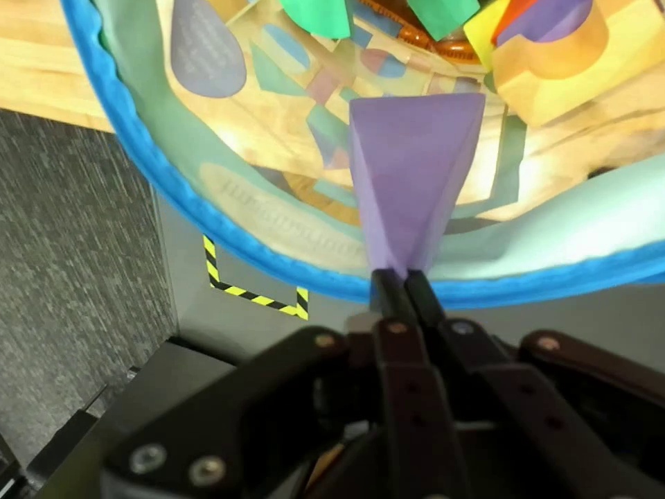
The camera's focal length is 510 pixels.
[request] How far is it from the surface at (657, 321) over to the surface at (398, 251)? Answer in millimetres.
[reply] That's roughly 1665 millimetres.
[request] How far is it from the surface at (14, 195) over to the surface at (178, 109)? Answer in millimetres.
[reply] That's roughly 2650 millimetres.
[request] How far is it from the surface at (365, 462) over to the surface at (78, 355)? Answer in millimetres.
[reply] That's roughly 3548 millimetres.
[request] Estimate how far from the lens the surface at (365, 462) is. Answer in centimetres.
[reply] It's 8.5 centimetres away.
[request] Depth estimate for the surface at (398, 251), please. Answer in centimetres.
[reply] Around 16.0 centimetres.
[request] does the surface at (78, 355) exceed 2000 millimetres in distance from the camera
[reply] Yes.
